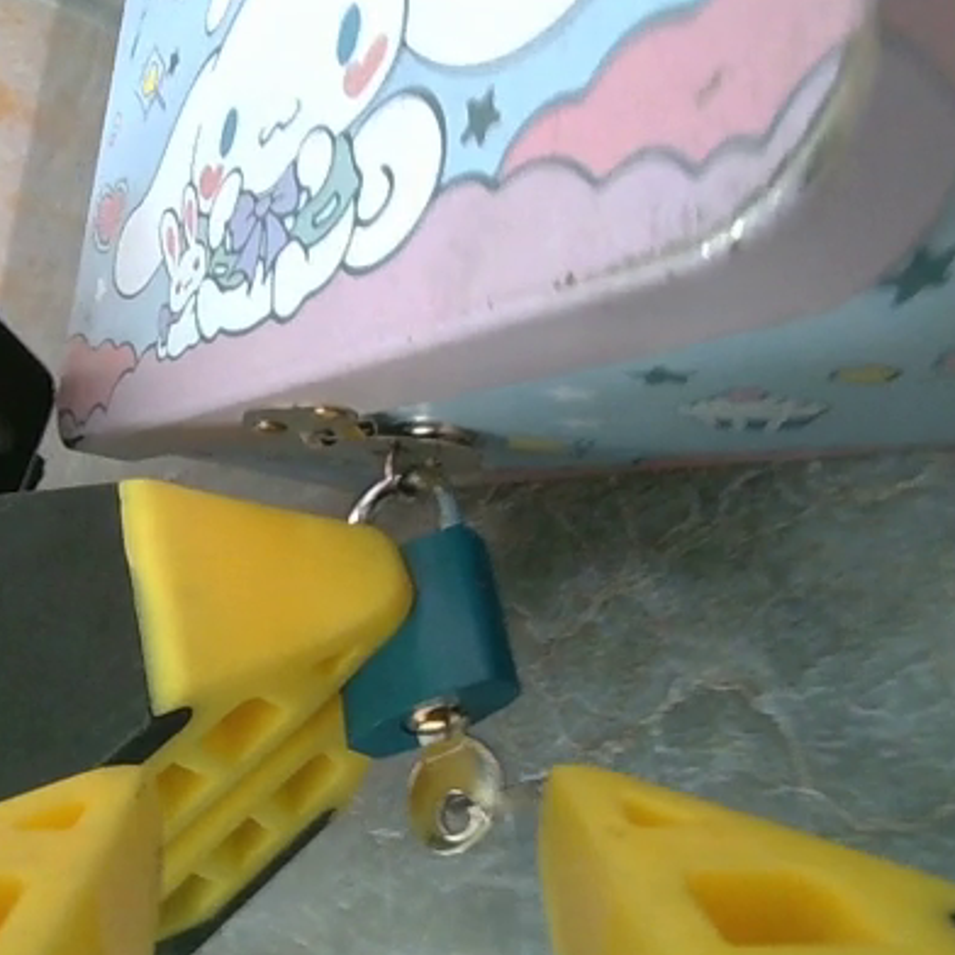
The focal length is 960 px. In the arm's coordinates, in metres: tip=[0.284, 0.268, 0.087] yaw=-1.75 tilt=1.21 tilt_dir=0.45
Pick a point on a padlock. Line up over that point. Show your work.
Padlock: at (449, 654)
Going straight down, the gripper lands at: (798, 822)
Error right in the image ~ -0.012 m
Error up in the image ~ 0.019 m
Image right, in the arm's axes = (cos(yaw), sin(yaw)) = (cos(-1.75), sin(-1.75)) = (-0.178, -0.984)
Image up, in the arm's axes = (-sin(yaw), cos(yaw)) = (0.984, -0.178)
Move = error right * image right + error up * image up = -0.012 * (-0.178, -0.984) + 0.019 * (0.984, -0.178) = (0.021, 0.008) m
Target = tip + move = (0.284, 0.268) + (0.021, 0.008) = (0.305, 0.276) m
Length of the move = sqrt(0.021**2 + 0.008**2) = 0.022 m
Lined up to begin with (within 0.02 m)? 0.022 >= 0.02, so no
